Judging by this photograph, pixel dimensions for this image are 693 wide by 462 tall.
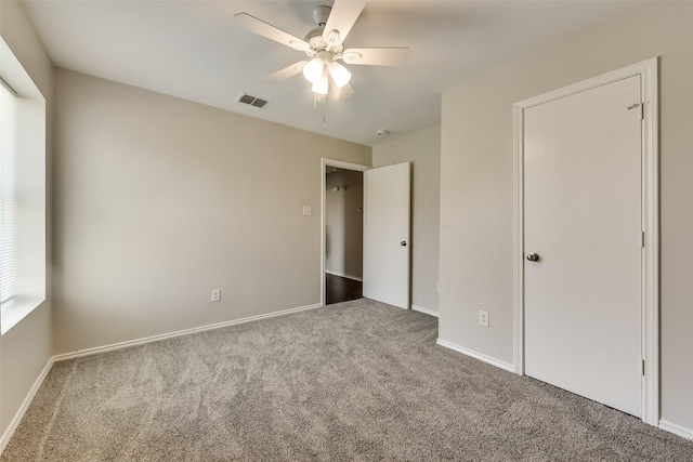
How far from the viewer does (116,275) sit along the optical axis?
8.29ft

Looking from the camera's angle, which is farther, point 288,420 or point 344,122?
point 344,122

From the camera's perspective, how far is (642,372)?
1.64 meters

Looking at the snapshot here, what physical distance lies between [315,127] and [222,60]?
1566mm

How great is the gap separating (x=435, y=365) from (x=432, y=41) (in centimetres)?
240

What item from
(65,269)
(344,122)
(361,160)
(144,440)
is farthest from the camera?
(361,160)

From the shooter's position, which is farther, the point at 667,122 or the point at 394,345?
the point at 394,345

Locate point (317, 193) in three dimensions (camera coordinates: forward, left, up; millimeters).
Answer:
(3844, 387, 511)

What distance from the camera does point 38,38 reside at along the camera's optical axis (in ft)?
6.28

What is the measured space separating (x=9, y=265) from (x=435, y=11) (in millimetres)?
3105

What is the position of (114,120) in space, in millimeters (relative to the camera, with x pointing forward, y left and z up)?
(2512, 2046, 973)

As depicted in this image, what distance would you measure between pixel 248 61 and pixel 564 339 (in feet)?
9.94

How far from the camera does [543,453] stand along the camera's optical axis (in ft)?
4.62

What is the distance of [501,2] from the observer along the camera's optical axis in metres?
1.60

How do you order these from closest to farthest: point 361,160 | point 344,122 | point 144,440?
1. point 144,440
2. point 344,122
3. point 361,160

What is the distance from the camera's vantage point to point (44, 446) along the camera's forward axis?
1438mm

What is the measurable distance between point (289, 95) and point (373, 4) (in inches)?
53.1

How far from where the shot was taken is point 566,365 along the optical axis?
1.94 meters

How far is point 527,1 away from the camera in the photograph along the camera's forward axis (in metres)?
1.59

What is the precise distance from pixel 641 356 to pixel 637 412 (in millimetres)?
337

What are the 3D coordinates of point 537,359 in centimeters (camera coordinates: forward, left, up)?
(208, -140, -94)

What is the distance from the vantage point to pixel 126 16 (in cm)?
173

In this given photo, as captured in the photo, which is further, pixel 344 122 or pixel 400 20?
pixel 344 122
